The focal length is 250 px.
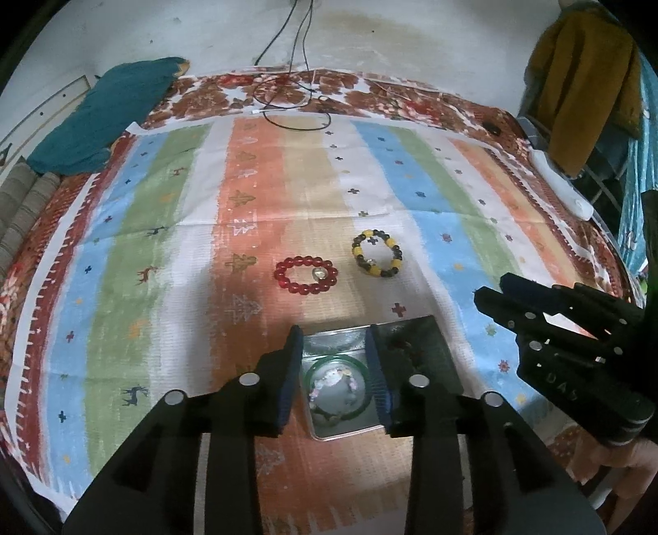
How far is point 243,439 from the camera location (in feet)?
0.17

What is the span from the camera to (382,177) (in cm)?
47.4

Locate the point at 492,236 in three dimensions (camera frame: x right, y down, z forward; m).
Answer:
(0.324, -0.071, 0.438)

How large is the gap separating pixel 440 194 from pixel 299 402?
1.530 ft

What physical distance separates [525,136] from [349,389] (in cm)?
135.0

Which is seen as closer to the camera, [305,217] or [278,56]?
[305,217]

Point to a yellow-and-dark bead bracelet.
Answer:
(376, 253)

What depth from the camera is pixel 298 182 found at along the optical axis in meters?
0.42

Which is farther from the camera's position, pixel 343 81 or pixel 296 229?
pixel 343 81

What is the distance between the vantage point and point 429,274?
0.35 m

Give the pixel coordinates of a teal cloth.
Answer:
(107, 115)

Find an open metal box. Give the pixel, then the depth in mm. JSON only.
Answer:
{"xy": [341, 433], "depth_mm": 211}

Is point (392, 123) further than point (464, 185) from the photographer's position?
Yes

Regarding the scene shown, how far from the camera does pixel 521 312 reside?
11.7cm

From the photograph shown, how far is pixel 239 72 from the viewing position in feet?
2.23

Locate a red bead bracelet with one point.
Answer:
(305, 274)

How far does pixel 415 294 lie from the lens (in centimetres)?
32.7

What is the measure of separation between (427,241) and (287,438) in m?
0.34

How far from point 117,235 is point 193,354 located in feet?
0.86

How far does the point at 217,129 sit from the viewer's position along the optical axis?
1.659 ft

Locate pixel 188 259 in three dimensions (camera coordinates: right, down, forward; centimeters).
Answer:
(-19.3, -1.7, 29.8)

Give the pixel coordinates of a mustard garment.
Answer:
(583, 82)

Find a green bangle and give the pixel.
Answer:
(337, 362)
